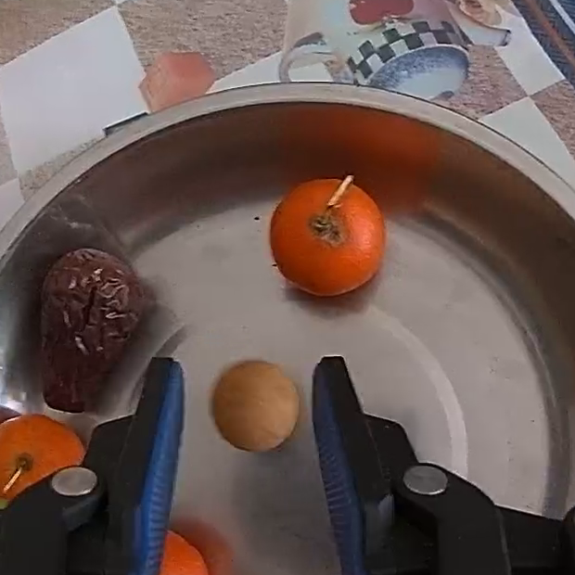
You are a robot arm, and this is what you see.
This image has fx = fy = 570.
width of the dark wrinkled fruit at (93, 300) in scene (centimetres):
3
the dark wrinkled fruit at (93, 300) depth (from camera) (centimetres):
17
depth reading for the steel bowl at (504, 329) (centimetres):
16
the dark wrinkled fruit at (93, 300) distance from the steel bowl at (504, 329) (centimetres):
13
